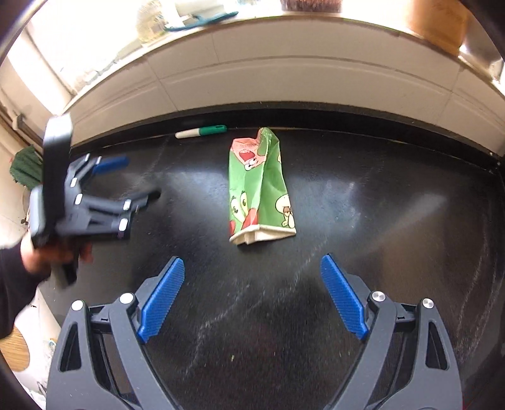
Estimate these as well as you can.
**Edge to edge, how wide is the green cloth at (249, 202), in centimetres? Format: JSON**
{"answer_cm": 6.1}

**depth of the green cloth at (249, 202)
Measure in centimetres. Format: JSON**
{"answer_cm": 18.7}

